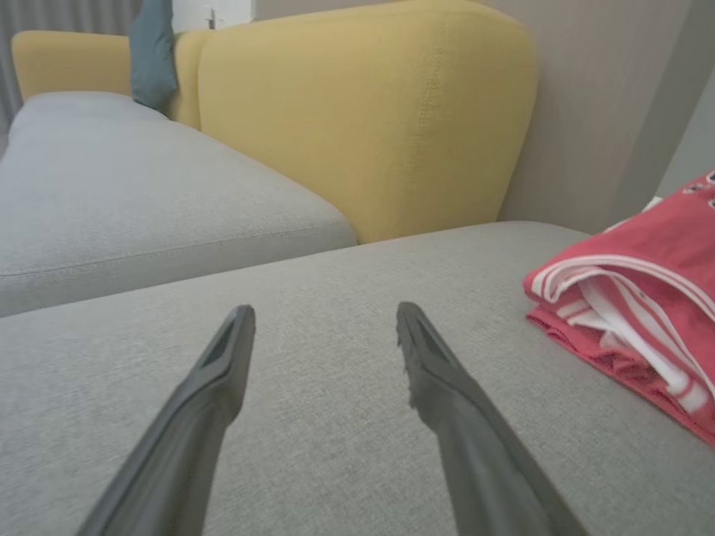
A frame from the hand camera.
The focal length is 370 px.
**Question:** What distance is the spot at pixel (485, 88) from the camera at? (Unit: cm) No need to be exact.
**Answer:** ~60 centimeters

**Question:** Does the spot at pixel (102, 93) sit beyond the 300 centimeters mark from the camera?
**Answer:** No

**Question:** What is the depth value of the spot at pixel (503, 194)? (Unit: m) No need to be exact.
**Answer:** ~0.77 meters

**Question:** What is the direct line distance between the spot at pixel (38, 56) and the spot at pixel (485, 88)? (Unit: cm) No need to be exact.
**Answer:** ~250 centimeters

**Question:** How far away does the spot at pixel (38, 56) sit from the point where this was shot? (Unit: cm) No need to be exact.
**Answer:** ~184 centimeters

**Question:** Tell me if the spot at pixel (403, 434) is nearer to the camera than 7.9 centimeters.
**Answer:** No

